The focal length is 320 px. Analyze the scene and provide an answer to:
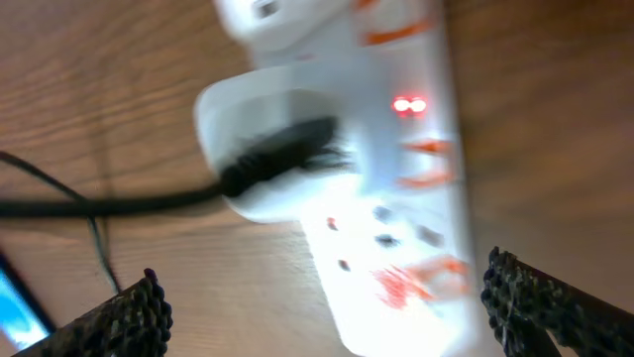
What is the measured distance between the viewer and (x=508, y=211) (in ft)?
0.477

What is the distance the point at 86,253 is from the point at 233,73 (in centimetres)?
19.8

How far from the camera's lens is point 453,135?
0.449 ft

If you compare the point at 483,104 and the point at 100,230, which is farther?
the point at 100,230

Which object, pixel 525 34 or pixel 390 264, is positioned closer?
pixel 525 34

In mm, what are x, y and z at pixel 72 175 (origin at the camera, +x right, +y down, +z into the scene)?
(-165, -1, 218)

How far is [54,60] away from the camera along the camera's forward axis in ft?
0.604

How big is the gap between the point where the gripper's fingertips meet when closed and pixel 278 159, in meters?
0.042

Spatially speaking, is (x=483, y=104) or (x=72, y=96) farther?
(x=72, y=96)

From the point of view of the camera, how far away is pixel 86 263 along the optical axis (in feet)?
0.832

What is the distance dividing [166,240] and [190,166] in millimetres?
64

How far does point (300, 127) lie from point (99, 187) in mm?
186

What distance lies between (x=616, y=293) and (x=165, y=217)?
0.801ft

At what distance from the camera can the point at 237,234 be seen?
0.644 feet

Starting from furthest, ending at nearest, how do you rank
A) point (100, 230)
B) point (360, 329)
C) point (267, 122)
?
point (100, 230)
point (360, 329)
point (267, 122)

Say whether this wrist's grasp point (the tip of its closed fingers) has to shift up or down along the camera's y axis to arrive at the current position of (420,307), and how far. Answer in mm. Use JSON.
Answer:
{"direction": "down", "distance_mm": 26}

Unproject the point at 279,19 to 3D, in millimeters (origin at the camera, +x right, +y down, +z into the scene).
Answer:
(-11, -53, 108)

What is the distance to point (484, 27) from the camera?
0.397 ft

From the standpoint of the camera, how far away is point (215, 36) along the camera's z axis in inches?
5.97

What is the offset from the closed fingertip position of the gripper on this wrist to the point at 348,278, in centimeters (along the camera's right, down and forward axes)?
(1.6, 1.3, 5.8)

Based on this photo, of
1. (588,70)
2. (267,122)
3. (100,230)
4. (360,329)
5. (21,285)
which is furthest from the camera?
(21,285)

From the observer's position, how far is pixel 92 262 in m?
0.251

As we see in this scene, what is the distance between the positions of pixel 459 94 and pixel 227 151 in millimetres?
96

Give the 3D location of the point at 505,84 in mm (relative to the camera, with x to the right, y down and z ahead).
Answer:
(76, -37, 127)

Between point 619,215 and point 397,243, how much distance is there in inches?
3.64

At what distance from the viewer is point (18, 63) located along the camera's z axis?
0.192 m

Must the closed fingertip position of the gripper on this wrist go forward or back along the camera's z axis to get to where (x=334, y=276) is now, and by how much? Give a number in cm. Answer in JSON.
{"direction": "forward", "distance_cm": 6.1}
